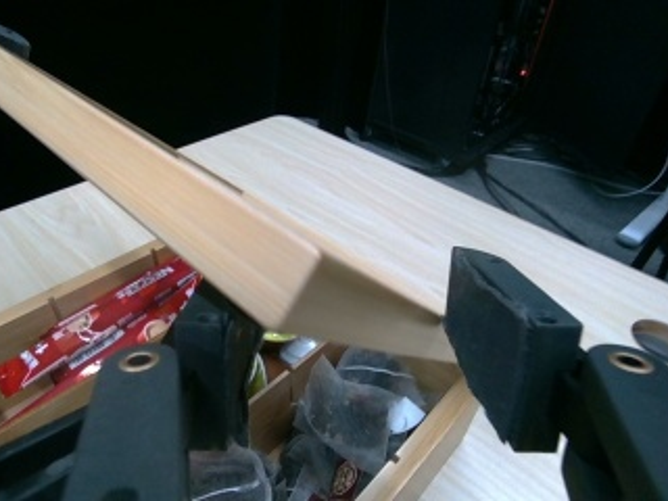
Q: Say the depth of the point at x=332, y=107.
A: The camera is 183.4 cm from the point at x=332, y=107.
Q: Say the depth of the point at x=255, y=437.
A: The camera is 24.3 cm from the point at x=255, y=437.
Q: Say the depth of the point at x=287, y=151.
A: The camera is 59.9 cm from the point at x=287, y=151.
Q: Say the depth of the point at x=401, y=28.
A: The camera is 166.6 cm from the point at x=401, y=28.
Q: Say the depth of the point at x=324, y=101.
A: The camera is 184.3 cm from the point at x=324, y=101.
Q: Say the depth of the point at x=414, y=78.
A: The camera is 173.6 cm from the point at x=414, y=78.
